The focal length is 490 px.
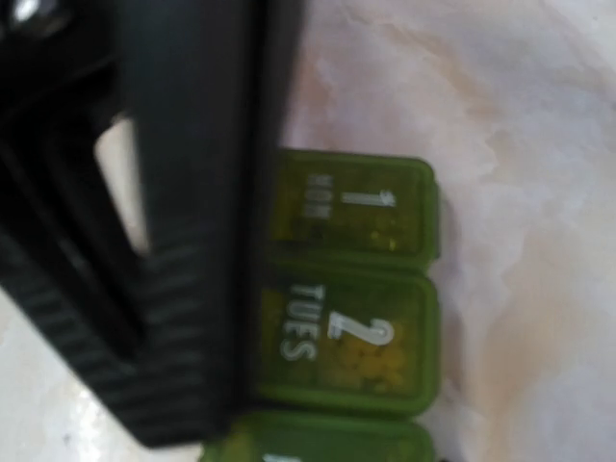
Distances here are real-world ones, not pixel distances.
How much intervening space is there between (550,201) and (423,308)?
6.8 centimetres

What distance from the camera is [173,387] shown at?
0.212 feet

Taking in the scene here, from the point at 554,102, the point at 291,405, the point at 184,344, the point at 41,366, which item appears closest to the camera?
the point at 184,344

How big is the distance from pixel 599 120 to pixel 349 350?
0.127m

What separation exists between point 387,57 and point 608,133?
0.081m

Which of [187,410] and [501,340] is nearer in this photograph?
[187,410]

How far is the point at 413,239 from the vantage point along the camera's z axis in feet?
0.329

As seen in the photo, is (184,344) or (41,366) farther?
(41,366)

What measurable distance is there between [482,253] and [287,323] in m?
0.063

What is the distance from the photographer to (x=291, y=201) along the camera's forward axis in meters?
0.106

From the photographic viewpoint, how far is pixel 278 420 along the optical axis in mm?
82

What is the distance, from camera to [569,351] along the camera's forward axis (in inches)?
4.36

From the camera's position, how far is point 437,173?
0.458 ft

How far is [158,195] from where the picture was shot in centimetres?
5.6

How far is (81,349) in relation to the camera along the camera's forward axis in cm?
6.6

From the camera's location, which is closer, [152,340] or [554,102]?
[152,340]

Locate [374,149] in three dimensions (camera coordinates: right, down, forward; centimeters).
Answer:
(2.1, -2.4, 14.5)

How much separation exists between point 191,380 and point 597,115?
158 millimetres

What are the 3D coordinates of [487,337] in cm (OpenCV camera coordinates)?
(4.5, 2.6, 11.4)

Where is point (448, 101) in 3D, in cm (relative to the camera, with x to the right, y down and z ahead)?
(4.8, -4.3, 15.5)

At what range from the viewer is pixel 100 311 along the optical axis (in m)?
0.070

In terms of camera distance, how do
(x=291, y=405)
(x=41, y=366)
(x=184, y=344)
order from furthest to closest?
(x=41, y=366)
(x=291, y=405)
(x=184, y=344)
